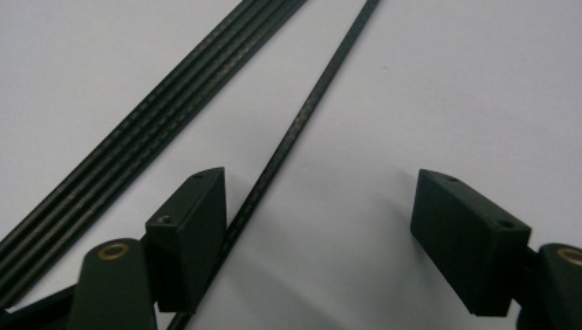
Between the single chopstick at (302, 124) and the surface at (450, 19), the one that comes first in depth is the single chopstick at (302, 124).
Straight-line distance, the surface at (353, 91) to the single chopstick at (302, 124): 28mm.
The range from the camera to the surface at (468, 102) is 131mm.
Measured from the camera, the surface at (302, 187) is 117mm away.
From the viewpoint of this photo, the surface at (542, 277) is 59mm away.
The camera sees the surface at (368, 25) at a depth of 145mm.
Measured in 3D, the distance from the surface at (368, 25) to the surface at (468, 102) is 59mm.
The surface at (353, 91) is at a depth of 132mm.
